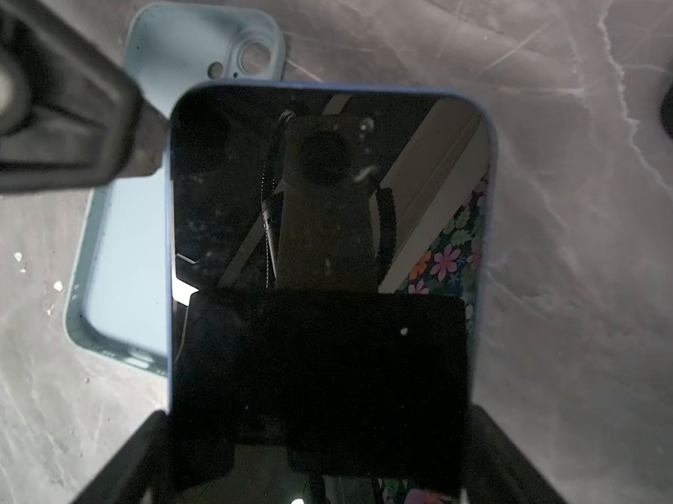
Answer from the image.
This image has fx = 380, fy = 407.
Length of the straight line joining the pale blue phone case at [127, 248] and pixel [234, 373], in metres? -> 0.110 meters.
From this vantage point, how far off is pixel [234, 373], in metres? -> 0.089 meters.
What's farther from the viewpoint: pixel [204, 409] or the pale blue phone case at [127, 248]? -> The pale blue phone case at [127, 248].
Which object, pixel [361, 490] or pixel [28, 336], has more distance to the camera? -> Pixel [28, 336].
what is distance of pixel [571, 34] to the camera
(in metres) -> 0.145 meters.
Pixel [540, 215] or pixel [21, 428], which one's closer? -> Pixel [540, 215].
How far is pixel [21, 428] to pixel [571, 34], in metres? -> 0.286 meters.
